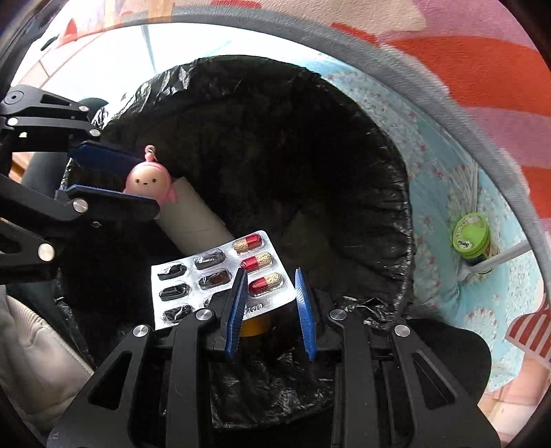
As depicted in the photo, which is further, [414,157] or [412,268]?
[414,157]

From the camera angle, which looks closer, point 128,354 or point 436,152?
point 128,354

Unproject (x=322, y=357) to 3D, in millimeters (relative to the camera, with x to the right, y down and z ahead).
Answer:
(16, 44, 61)

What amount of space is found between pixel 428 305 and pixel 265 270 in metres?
0.251

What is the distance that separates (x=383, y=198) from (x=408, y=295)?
5.0cm

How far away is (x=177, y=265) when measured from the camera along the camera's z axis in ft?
0.416

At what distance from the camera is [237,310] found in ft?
0.264

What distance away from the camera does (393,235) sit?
0.292ft

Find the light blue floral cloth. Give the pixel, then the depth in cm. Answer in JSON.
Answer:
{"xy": [444, 207], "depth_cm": 23.1}

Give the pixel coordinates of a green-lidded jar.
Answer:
(472, 241)

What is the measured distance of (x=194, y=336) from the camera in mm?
60

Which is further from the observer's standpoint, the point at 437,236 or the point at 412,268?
the point at 437,236

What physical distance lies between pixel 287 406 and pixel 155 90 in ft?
0.686

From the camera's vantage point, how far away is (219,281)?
119 millimetres

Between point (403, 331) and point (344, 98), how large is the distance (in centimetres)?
11.3

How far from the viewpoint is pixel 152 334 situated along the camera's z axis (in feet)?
0.197

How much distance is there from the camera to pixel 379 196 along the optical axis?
0.336 ft

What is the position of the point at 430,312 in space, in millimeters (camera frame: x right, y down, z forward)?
(219, 121, 223)

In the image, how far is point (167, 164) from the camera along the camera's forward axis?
160 mm

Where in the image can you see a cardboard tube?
(196, 217)
